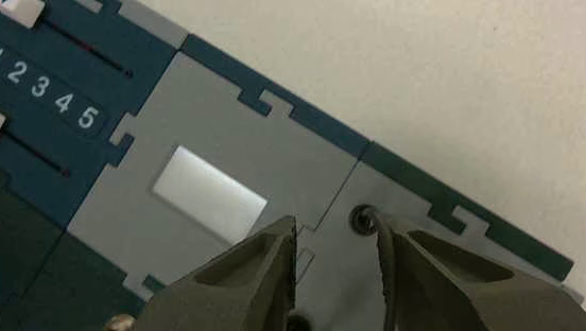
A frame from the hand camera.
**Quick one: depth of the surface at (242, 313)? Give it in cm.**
7.8

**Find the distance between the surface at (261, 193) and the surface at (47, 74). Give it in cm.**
12.1

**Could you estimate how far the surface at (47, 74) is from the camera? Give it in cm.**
22.1

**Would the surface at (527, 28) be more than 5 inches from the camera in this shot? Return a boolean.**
true

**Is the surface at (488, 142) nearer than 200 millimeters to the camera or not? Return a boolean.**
false

